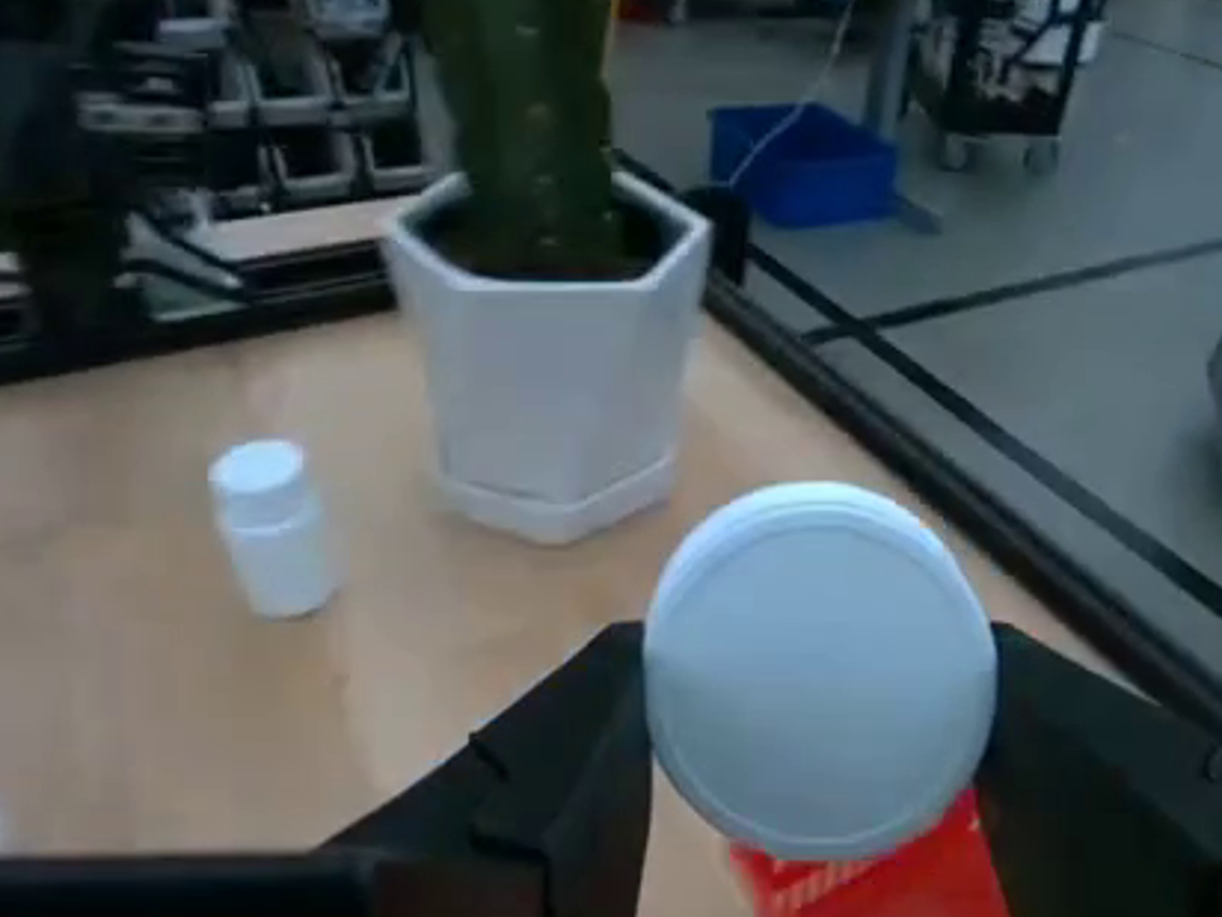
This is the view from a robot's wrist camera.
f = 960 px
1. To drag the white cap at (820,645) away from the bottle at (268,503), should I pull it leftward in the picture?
no
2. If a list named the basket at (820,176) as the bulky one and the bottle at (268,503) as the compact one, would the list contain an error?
no
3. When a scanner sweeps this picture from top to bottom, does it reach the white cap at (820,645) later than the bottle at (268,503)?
yes
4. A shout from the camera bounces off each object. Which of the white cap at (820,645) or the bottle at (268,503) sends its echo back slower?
the bottle
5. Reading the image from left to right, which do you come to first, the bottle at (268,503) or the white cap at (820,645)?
the bottle
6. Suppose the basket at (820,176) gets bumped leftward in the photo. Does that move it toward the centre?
yes
